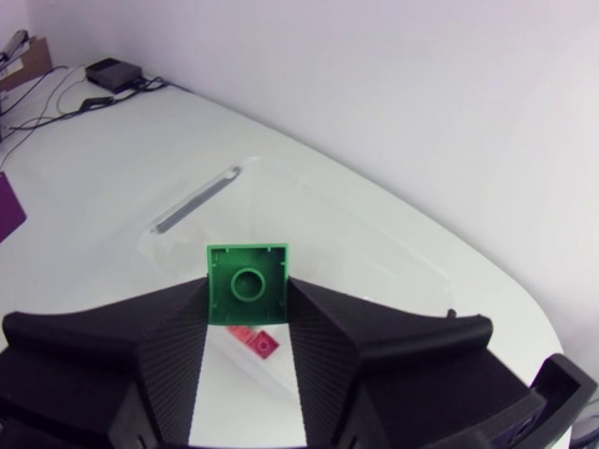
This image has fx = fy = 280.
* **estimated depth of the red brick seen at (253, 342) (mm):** 336
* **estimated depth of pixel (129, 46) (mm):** 713
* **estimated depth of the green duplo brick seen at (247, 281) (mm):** 101
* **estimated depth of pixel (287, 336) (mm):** 371
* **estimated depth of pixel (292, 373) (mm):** 340
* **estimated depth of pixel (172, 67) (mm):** 697
